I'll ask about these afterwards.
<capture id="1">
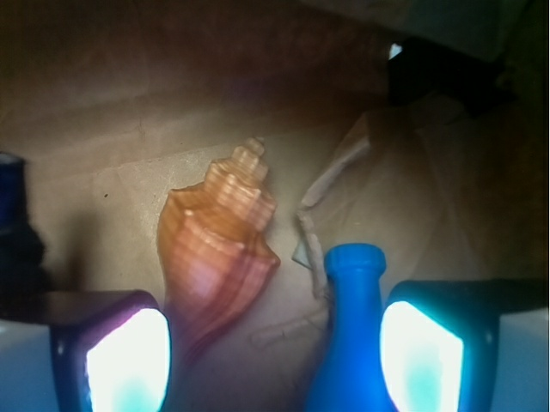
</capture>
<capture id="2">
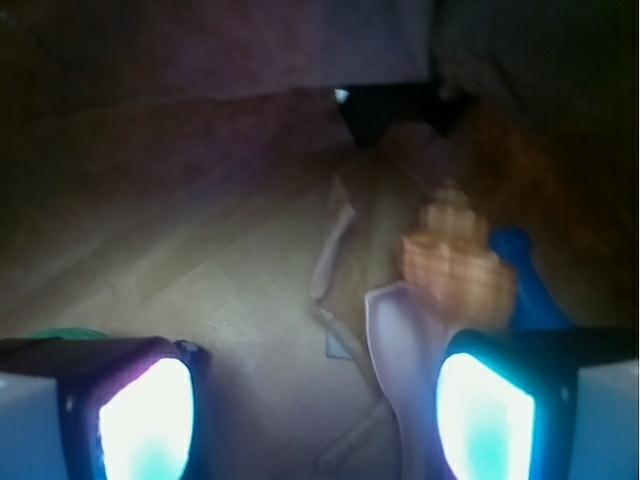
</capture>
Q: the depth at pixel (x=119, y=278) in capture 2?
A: I'd estimate 4.9 inches.
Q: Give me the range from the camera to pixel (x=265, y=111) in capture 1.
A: Pixel (x=265, y=111) in capture 1 sits about 5.3 inches away.
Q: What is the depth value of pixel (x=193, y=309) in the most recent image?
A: Roughly 4.8 inches from the viewpoint.
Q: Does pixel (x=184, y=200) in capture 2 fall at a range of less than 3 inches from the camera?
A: Nope.
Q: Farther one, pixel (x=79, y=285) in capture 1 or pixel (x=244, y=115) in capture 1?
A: Looks like pixel (x=244, y=115) in capture 1.
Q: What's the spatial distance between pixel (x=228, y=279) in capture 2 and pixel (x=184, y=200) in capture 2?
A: My estimate is 1.5 inches.
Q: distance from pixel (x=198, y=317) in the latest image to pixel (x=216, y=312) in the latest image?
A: Estimated: 0.3 inches.
